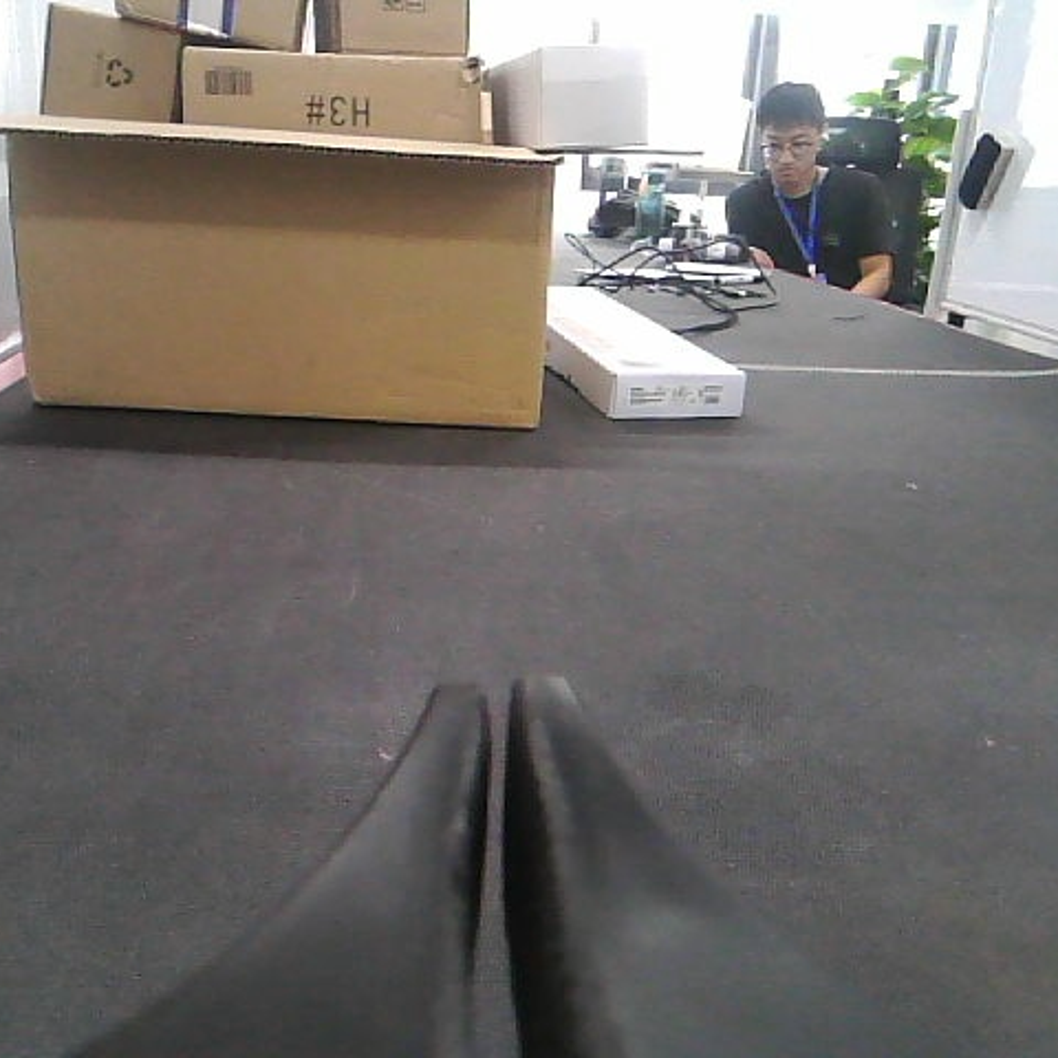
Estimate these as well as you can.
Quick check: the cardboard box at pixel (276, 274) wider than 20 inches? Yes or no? no
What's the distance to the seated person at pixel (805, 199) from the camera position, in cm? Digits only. 316
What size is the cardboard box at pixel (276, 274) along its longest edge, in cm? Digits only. 44
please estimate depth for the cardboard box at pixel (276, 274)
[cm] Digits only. 93
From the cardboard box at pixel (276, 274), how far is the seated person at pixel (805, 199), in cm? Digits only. 254
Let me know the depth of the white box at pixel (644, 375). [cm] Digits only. 105
